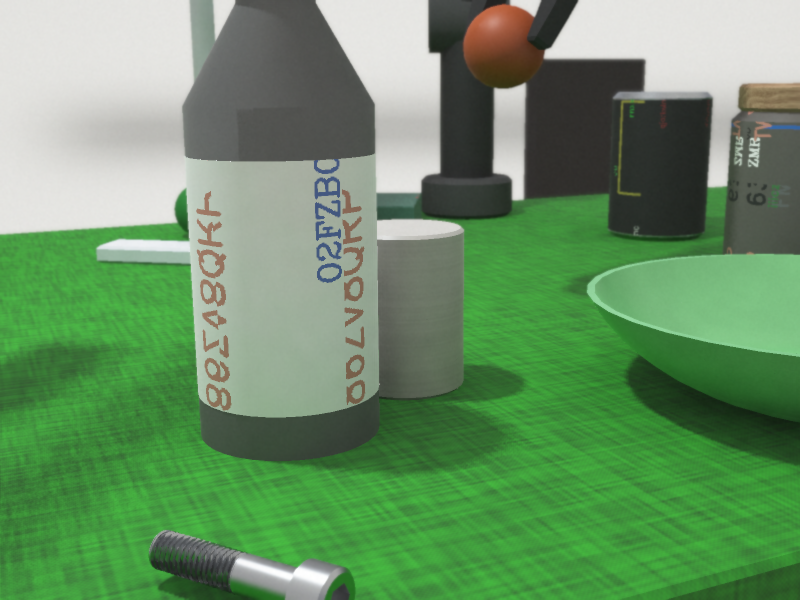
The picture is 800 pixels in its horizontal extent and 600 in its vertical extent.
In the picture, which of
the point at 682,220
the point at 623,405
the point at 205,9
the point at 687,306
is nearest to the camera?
the point at 623,405

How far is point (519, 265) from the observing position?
63.7 centimetres

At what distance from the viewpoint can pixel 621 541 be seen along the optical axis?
0.838ft

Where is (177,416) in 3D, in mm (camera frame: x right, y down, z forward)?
(-82, 43, 354)

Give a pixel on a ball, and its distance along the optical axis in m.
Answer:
(502,47), 0.484 m

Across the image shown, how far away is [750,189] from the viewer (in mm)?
524

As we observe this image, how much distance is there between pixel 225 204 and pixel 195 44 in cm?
35.7

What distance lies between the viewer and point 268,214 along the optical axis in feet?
0.964

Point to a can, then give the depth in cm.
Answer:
[659,165], 70.9 cm

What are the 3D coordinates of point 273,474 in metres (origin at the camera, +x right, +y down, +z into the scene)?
(-0.040, 0.055, 0.301)

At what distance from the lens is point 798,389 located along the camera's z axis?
301 millimetres

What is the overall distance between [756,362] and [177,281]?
1.274ft

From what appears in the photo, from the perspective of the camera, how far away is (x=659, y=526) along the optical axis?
264mm

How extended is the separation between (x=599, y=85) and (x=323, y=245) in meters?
2.330

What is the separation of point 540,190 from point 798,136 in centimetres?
200.4

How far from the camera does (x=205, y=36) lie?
2.022 feet

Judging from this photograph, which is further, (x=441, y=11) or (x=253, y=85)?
(x=441, y=11)

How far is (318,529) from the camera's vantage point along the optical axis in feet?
0.866

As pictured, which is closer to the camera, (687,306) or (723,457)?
(723,457)
